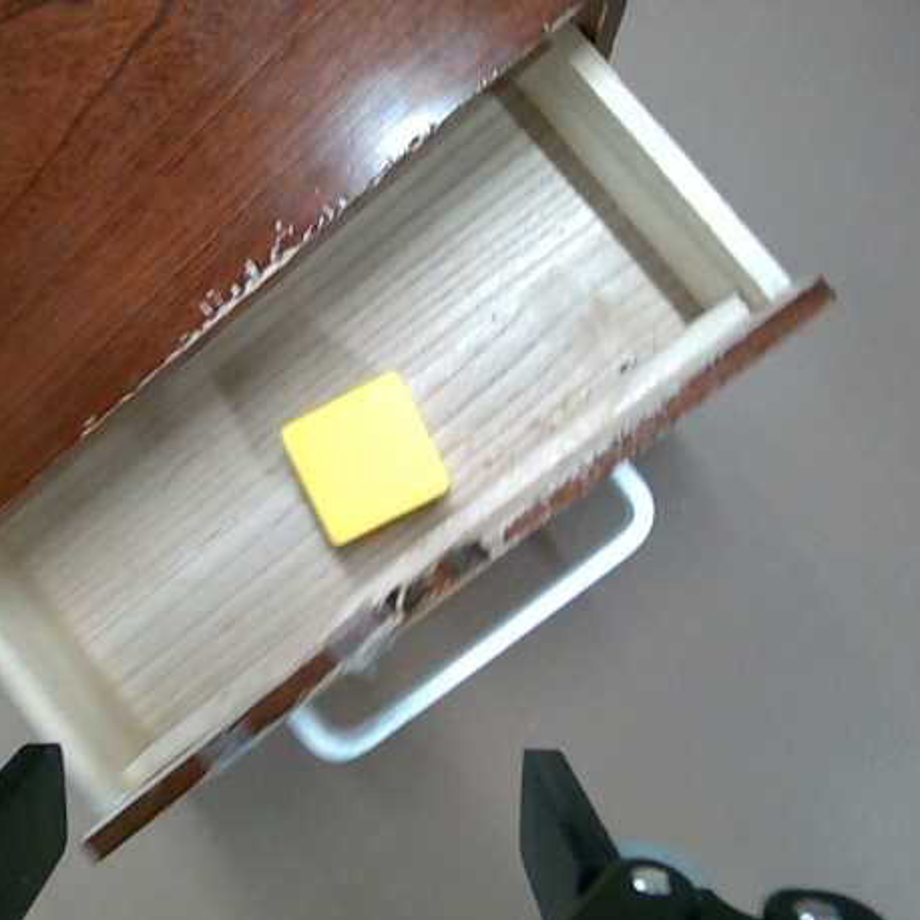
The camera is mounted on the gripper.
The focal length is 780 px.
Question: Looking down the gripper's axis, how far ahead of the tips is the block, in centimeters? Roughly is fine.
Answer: 13

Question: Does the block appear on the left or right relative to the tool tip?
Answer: right

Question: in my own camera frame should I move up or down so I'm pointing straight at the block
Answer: up

